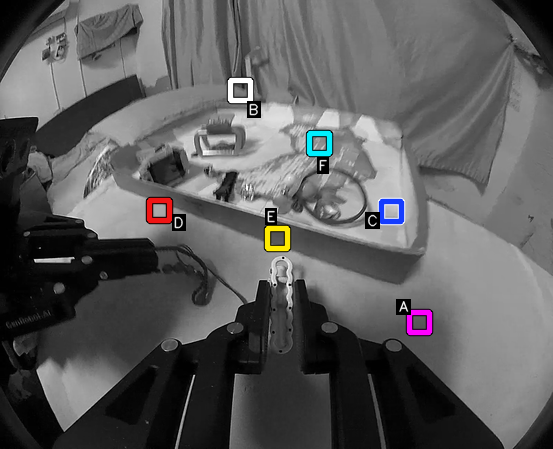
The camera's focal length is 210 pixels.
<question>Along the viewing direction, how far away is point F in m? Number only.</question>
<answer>0.268</answer>
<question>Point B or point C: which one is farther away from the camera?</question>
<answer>point B</answer>
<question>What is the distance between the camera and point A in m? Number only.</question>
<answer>0.112</answer>
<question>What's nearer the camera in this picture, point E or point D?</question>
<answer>point E</answer>
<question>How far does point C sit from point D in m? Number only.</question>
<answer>0.223</answer>
